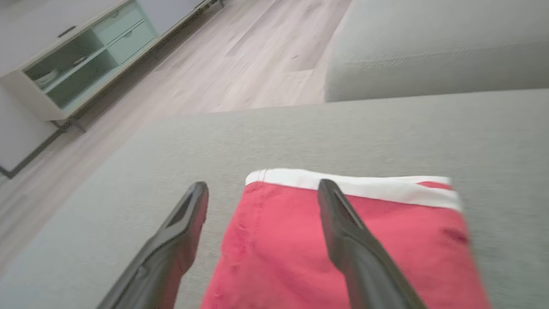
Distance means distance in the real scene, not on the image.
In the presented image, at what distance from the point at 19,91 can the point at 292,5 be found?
1931 mm

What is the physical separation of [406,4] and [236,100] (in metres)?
0.89

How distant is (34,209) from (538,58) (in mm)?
1875

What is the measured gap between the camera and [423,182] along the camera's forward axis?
0.628 feet

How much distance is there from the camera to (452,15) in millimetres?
463

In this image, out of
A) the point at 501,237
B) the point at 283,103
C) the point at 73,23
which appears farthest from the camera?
the point at 73,23

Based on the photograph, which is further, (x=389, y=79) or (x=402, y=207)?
(x=389, y=79)

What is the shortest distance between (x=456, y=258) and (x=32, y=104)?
7.637 ft

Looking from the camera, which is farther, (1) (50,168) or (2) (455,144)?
(1) (50,168)

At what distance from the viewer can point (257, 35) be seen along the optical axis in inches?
73.52

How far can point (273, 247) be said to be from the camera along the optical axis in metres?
0.17

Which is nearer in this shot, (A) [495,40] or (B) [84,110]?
(A) [495,40]

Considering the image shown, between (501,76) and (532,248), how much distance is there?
0.34 m

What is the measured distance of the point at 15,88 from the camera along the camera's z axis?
1625 mm

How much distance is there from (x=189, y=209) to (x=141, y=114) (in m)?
1.76

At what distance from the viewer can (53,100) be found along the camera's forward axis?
1.69m

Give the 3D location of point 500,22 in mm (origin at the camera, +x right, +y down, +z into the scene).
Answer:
(332, -195, 417)

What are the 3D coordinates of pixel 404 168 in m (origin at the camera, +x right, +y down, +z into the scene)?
(0.114, 0.012, 0.248)

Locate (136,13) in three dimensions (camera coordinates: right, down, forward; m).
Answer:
(-1.058, -1.087, 2.082)

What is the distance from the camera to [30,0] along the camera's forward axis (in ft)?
5.72

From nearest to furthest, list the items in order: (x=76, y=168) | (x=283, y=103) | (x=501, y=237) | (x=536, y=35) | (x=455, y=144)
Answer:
(x=501, y=237)
(x=455, y=144)
(x=536, y=35)
(x=283, y=103)
(x=76, y=168)

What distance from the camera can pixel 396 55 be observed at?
1.573 feet

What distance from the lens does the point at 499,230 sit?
0.605 feet
